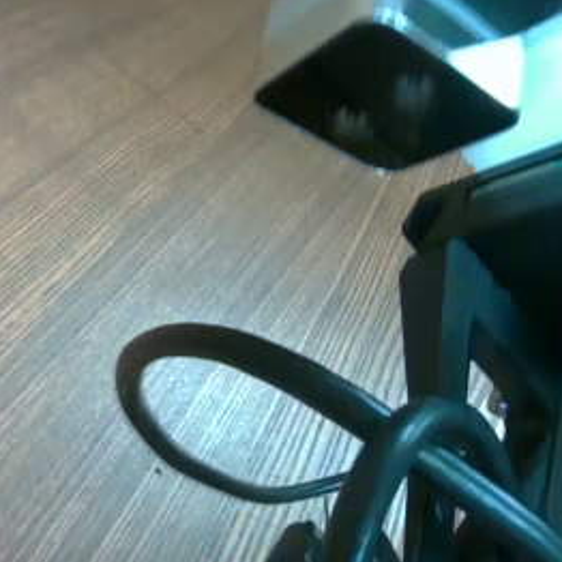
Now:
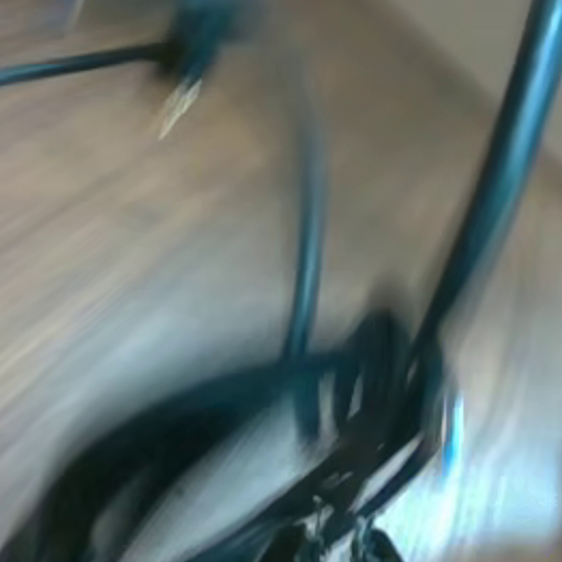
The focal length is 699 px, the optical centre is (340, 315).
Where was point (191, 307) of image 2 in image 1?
[163, 283]
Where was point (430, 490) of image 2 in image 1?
hidden
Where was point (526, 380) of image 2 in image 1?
hidden
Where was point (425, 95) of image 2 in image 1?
hidden
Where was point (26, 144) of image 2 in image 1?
out of view
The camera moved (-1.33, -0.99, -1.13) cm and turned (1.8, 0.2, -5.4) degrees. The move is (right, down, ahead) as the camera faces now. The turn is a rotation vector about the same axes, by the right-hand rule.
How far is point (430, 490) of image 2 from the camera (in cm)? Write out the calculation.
In image 1: hidden, so can't triangulate
Estimated depth ≈ 42.5 cm
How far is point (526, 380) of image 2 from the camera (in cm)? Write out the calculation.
In image 1: hidden, so can't triangulate
Estimated depth ≈ 55.7 cm
